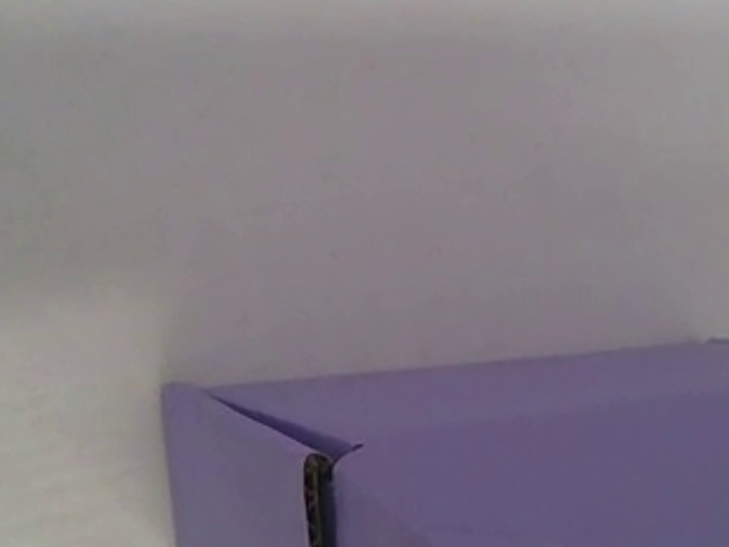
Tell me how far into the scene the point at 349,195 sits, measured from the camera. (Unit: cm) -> 22.1 cm or so.
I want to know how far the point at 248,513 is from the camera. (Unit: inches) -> About 5.5 in.
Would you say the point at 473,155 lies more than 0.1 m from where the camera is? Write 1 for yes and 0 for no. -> 1
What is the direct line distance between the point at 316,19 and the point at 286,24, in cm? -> About 0.8 cm, straight-line.
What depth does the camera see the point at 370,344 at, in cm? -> About 21.9 cm.
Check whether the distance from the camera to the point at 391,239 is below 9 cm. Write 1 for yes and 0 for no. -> 0
